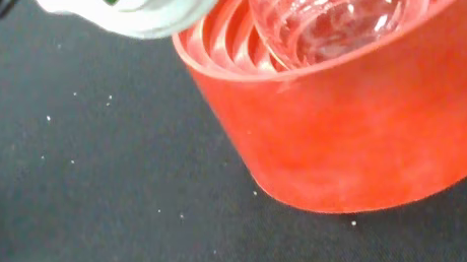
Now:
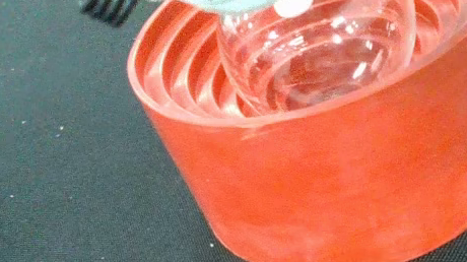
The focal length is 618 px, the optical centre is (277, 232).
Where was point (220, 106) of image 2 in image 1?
[256, 64]
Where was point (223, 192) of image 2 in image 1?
[264, 143]
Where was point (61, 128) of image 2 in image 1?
[110, 97]
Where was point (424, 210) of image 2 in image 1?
[445, 147]
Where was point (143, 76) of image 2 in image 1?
[186, 42]
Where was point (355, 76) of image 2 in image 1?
[377, 28]
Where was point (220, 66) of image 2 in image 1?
[253, 28]
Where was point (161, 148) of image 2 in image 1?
[203, 110]
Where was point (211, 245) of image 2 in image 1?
[254, 193]
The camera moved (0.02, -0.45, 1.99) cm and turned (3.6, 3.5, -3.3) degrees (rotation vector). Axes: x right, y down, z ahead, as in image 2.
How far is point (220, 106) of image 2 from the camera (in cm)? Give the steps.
Match in image 1: (256, 64)
Lens distortion: small
With the camera's turn undone = (256, 64) rotated by (-3.6, -3.5, 3.3) degrees = (227, 103)
Disparity in x = 227 - 220 = 7 px, too small to triangulate
Depth by eye ≈ 16.4 cm
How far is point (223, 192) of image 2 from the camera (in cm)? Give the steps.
Match in image 1: (264, 143)
Lens distortion: small
With the camera's turn undone = (264, 143) rotated by (-3.6, -3.5, 3.3) degrees = (230, 180)
Disparity in y = 180 - 192 = -12 px
Pixels from centre = 180 - 232 = -52 px
Depth = (focal length × move down - pixels from centre × move ahead) / disparity = (618 × (-0.45) - (-52) × 1.99) / (-12) = (-278.1 - (-103.48)) / (-12) = -174.62 / (-12) = 14.6 cm
